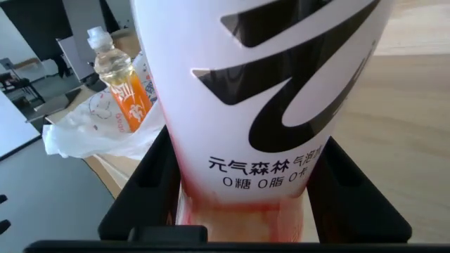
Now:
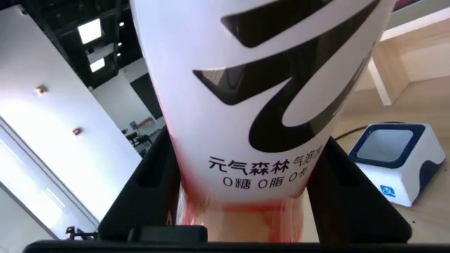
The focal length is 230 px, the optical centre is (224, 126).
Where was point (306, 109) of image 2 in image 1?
on the gripper
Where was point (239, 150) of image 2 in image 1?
moved
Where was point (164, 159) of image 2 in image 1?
on the gripper
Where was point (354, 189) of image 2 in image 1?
on the gripper
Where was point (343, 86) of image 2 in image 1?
on the gripper
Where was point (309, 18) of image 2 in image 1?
on the gripper
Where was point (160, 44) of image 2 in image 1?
on the gripper
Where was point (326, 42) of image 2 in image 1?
on the gripper
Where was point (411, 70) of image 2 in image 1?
hidden
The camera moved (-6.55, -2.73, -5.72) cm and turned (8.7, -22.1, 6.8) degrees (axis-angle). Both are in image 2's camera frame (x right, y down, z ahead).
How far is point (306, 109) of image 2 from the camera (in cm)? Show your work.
Match in image 1: it moves with the camera, so can't triangulate
Estimated depth ≈ 5.9 cm
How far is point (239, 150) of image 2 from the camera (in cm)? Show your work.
Match in image 1: it moved, so can't triangulate
Estimated depth ≈ 6.7 cm
